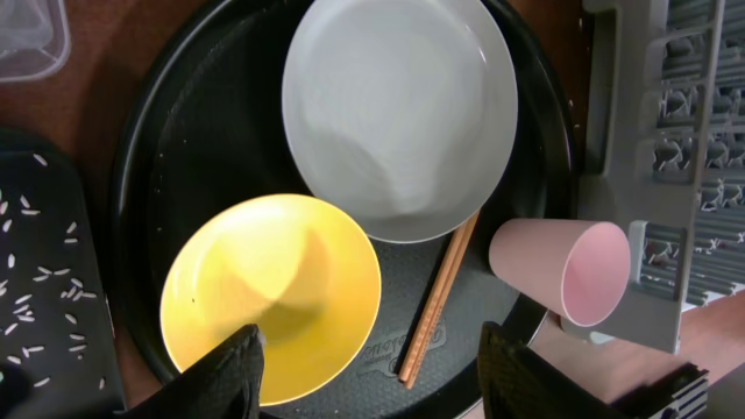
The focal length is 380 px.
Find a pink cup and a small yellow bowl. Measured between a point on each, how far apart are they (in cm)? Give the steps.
Pink cup: pixel (560, 257), depth ≈ 25.7 cm
Small yellow bowl: pixel (275, 268), depth ≈ 24.8 cm
Offset in the image plane ≈ 19.2 cm
Depth offset = 25.7 - 24.8 = 0.9 cm
Straight-line distance = √(offset in the image plane² + depth offset²) = √(19.2² + 0.9²) = 19.2 cm
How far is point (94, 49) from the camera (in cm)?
19.7
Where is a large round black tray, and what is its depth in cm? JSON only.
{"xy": [203, 158], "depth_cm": 22.4}
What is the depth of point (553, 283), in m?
0.262
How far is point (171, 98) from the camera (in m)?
0.210
